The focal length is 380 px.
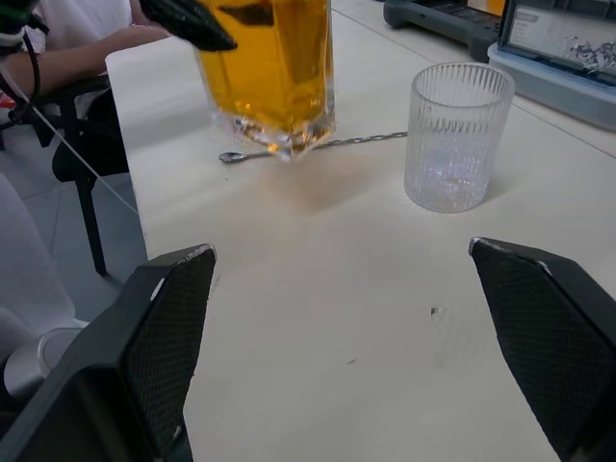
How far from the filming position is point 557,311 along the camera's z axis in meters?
0.068

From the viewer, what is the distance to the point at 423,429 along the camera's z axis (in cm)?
19.1

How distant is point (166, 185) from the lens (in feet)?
1.152

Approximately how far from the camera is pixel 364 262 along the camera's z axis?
270 mm

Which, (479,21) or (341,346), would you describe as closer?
(341,346)

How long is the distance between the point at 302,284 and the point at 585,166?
0.870 ft

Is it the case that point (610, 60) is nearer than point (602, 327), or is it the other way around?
point (602, 327)

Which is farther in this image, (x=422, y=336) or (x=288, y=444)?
(x=422, y=336)

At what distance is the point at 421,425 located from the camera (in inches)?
7.57

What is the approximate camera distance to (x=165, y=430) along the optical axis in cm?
6.9

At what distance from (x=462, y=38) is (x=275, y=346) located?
1.435ft

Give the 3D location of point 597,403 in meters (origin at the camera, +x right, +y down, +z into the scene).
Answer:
(0.047, 0.029, 0.061)

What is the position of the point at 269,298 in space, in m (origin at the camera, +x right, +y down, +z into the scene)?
(-0.026, 0.048, 0.254)

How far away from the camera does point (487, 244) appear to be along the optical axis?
0.095m

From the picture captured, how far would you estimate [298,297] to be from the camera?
0.253m

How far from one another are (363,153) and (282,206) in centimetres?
10.0

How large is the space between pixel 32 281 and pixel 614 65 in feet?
3.412

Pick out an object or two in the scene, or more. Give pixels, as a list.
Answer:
- long spoon (317,146)
